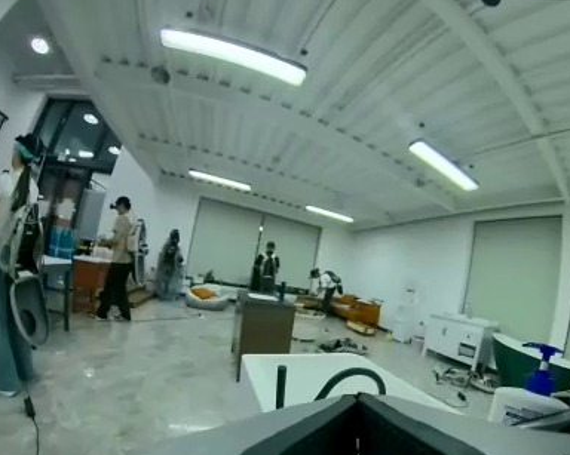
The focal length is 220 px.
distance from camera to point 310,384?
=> about 40 inches
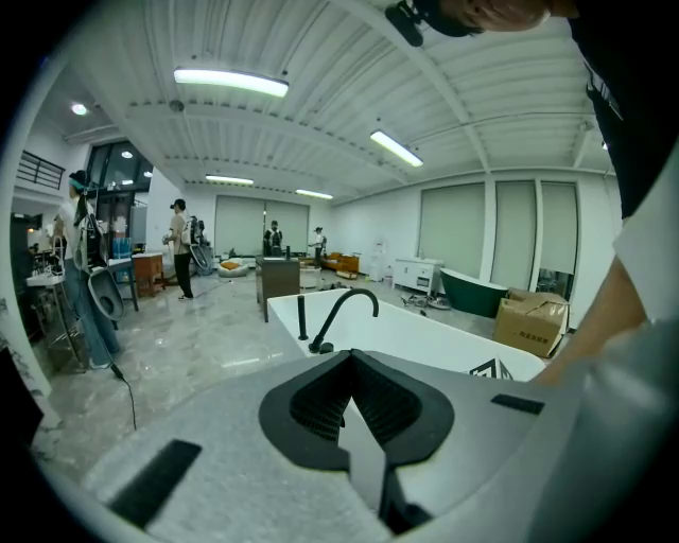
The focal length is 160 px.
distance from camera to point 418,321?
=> about 36 inches
